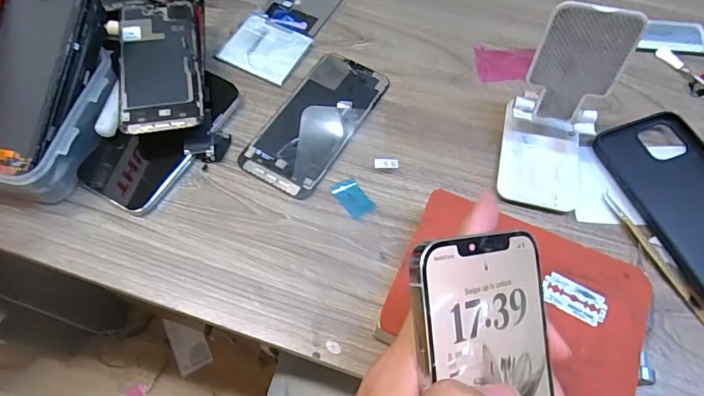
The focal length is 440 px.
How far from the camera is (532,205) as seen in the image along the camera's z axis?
1.215ft

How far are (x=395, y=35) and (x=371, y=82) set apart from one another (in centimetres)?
7.4

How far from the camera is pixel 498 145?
0.400 meters

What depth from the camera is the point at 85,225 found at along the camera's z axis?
0.363 metres

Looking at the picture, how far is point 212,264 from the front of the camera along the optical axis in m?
0.350

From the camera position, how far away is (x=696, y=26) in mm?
470

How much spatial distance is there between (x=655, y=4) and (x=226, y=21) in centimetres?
47.9

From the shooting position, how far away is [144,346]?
3.296 feet

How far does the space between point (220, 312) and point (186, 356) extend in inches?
30.37

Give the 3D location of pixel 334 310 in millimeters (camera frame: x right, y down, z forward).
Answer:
(-13, 83, 330)

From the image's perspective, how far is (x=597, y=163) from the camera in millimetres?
391

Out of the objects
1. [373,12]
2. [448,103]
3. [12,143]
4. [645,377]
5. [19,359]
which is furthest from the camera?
[19,359]

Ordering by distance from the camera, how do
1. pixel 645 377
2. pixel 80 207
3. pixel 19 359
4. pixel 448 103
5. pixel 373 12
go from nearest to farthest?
pixel 645 377 → pixel 80 207 → pixel 448 103 → pixel 373 12 → pixel 19 359

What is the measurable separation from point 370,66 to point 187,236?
23.8 centimetres

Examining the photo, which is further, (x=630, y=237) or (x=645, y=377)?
(x=630, y=237)

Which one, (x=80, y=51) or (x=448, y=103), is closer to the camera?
(x=80, y=51)

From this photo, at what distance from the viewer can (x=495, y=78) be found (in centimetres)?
44.2

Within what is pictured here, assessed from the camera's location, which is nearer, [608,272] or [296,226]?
[608,272]

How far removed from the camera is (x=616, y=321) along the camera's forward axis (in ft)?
0.959

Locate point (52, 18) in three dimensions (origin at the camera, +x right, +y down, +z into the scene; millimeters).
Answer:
(-237, -142, 352)

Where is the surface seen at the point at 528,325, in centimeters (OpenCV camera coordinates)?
(8.2, 5.9, 20.6)

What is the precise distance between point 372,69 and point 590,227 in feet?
0.805

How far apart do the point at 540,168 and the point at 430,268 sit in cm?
25.2
